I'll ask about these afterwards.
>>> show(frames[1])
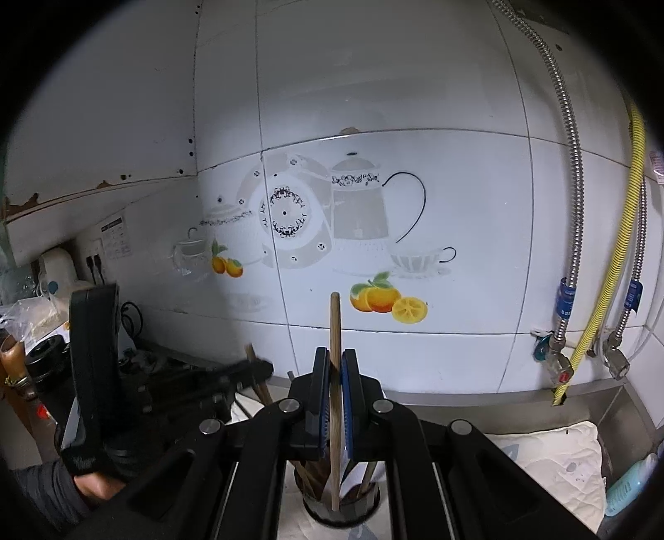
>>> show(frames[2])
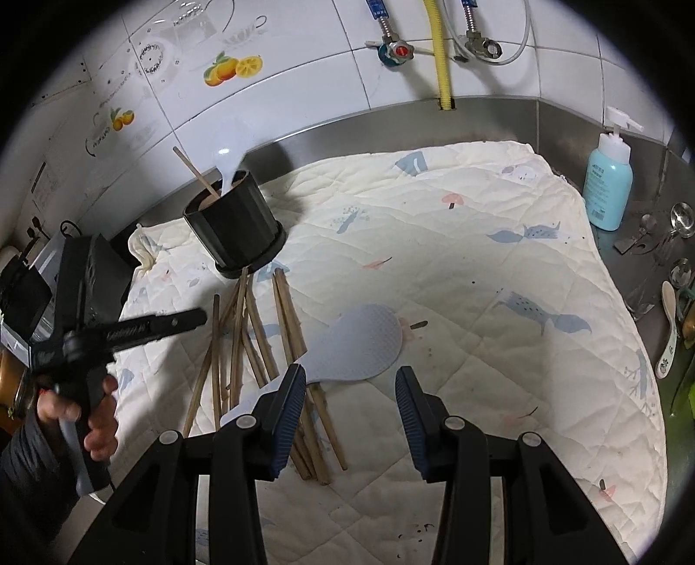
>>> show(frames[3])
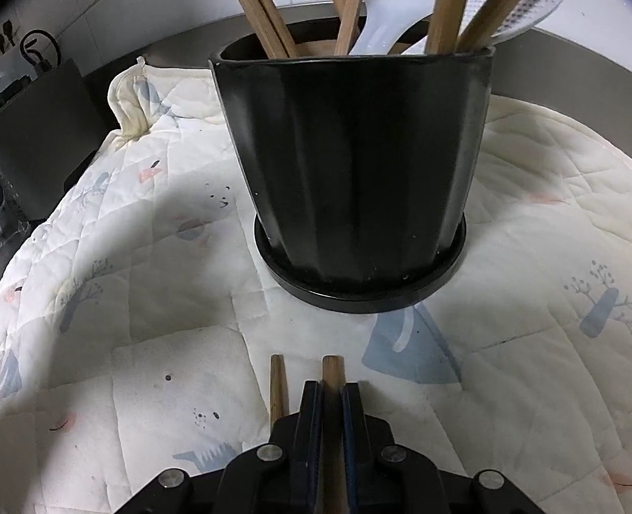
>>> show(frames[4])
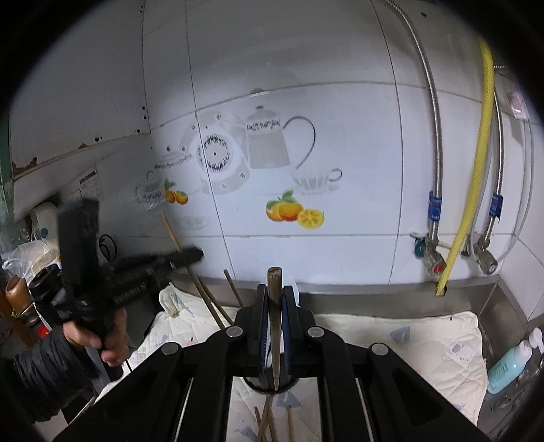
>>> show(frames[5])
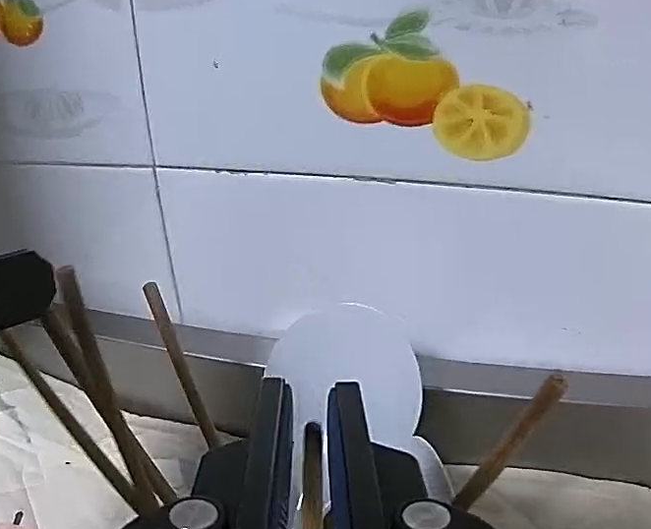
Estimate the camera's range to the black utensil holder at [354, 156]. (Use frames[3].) 3.3 inches
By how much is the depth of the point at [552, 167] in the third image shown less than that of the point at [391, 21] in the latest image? 3.2 inches
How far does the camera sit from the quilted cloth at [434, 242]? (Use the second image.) 10.6 inches
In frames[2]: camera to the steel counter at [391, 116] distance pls 13.2 inches
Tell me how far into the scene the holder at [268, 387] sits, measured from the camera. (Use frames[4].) 11.6 inches
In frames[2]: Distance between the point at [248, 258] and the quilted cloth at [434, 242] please 8.9 inches
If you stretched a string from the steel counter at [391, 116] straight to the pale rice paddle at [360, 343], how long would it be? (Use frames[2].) 13.4 inches
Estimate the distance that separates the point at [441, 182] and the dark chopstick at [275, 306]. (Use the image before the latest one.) 11.3 inches
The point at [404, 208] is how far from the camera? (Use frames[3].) 4.0 inches
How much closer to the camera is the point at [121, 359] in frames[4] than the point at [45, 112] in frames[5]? 6.5 inches
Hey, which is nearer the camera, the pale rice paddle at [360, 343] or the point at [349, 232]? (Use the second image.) the pale rice paddle at [360, 343]
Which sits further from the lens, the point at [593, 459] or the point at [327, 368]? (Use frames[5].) the point at [593, 459]
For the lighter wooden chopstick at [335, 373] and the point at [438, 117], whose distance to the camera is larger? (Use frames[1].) the point at [438, 117]
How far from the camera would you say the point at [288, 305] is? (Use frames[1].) 14.3 inches
